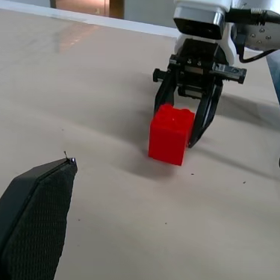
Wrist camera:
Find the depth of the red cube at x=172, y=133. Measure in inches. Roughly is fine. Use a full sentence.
The camera is separated from the red cube at x=172, y=133 by 10 inches.
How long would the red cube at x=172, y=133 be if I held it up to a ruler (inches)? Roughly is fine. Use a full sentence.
The maximum extent of the red cube at x=172, y=133 is roughly 2 inches.
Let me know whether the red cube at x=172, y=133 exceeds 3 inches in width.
No
